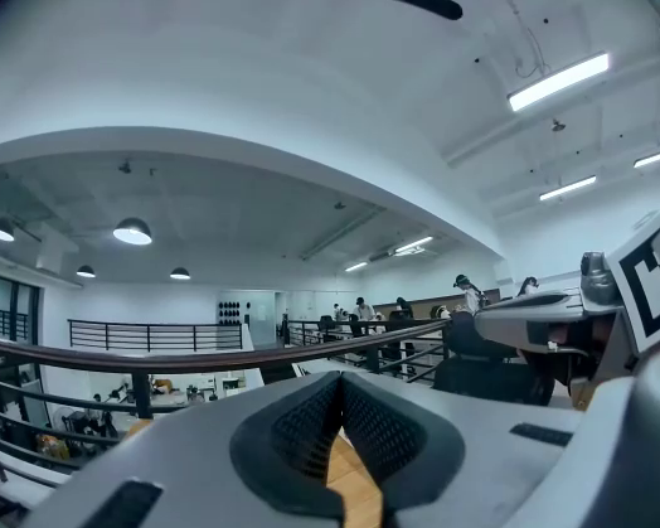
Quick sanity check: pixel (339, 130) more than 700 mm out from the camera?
Yep

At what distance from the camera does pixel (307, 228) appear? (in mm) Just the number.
4618

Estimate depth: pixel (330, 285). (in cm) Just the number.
582.8

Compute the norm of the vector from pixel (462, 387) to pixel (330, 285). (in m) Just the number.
5.246

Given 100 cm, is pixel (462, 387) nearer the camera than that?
Yep

